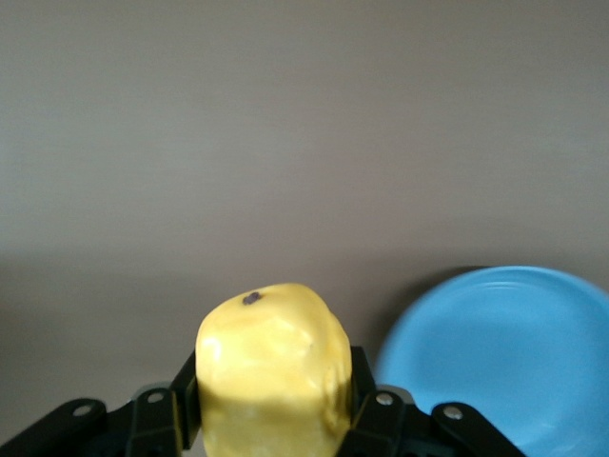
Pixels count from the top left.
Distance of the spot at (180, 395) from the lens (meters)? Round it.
0.12 m.
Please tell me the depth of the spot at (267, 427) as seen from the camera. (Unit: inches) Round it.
5 in.
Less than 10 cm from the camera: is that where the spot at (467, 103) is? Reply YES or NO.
NO.
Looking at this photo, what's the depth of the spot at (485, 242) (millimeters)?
302 mm.
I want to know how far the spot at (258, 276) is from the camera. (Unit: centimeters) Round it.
32 cm.
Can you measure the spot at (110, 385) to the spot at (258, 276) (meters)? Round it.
0.18 m.
